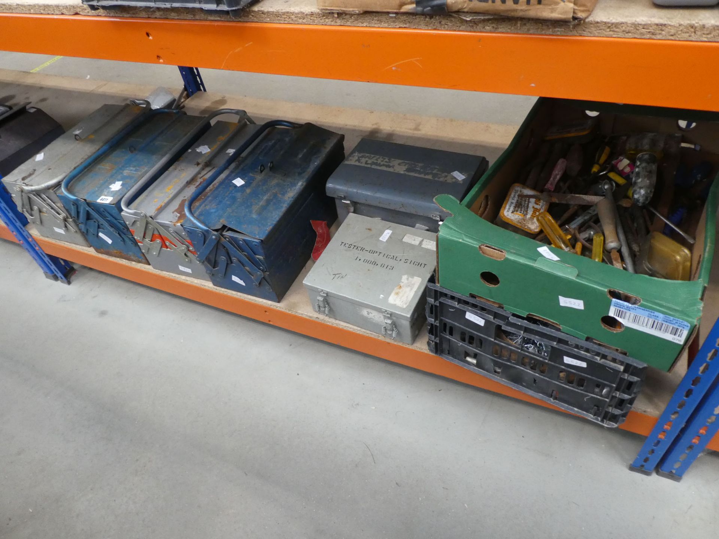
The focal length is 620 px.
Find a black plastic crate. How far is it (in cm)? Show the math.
Position in the image: (534, 357)
Edge pixels: (426, 307), (633, 398)
Apparent span = √((633 − 426)² + (398 − 307)²) = 226 px
Actual span ≈ 37.9 cm
Depth = focal length × actual span ÷ apparent span = 620 × 37.9 ÷ 226 = 104.0 cm
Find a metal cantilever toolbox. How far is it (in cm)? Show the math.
Position in the image: (264, 207)
Edge pixels: (219, 285), (313, 124)
Apparent span = √((313 − 219)² + (285 − 124)²) = 186 px
Actual span ≈ 39.4 cm
Depth = focal length × actual span ÷ apparent span = 620 × 39.4 ÷ 186 = 131.3 cm
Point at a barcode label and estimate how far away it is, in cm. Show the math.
Position in the image: (650, 321)
Edge pixels: (609, 307), (686, 334)
Apparent span = √((686 − 609)² + (334 − 307)²) = 82 px
Actual span ≈ 11.5 cm
Depth = focal length × actual span ÷ apparent span = 620 × 11.5 ÷ 82 = 87.0 cm
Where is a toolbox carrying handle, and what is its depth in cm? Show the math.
Position in the image: (176, 156)
Edge pixels: (120, 205), (239, 108)
Apparent span = √((239 − 120)² + (205 − 108)²) = 154 px
Actual span ≈ 35.3 cm
Depth = focal length × actual span ÷ apparent span = 620 × 35.3 ÷ 154 = 142.1 cm
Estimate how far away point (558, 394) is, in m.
1.065
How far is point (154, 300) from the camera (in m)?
1.660
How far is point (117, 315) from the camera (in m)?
1.642
